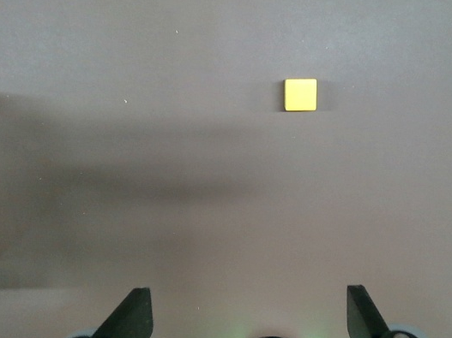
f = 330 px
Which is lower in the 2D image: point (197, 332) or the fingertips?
Point (197, 332).
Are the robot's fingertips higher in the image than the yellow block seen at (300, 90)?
No.
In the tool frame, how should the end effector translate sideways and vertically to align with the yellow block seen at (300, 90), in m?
0.063m right / 0.148m up.
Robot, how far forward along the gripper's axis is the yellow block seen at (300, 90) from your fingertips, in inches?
16.1in.
